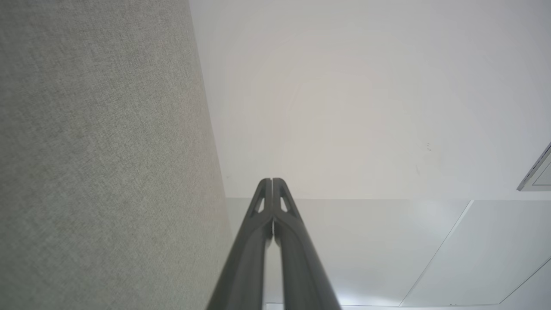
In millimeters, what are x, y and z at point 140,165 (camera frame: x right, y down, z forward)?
(-124, 20, 189)

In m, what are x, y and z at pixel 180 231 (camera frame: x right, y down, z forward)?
(-0.121, 0.113, 0.263)

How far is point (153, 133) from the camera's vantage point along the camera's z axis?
0.21 m

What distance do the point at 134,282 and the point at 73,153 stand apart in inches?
5.21

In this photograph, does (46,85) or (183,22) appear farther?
(183,22)

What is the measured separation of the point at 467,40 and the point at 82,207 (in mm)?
660

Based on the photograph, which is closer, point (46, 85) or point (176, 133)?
point (46, 85)

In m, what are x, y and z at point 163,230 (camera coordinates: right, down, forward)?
(-0.123, 0.096, 0.225)

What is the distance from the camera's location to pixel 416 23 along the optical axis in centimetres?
42.1

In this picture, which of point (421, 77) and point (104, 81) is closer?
point (104, 81)

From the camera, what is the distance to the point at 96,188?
144 mm

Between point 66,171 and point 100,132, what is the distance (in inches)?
1.38

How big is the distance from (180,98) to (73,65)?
0.458 ft

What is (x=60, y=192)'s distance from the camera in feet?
0.40

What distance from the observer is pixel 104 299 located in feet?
0.49

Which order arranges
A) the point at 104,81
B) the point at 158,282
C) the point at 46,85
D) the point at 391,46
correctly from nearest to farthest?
the point at 46,85 < the point at 104,81 < the point at 158,282 < the point at 391,46

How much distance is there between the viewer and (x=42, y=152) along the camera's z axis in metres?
0.11

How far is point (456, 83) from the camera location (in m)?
0.47

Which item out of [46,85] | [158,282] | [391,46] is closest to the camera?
[46,85]

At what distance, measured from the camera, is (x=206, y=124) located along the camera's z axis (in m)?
0.37

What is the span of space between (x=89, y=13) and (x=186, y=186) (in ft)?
0.67

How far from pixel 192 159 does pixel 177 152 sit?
4.3 centimetres

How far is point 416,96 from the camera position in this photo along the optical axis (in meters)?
0.49
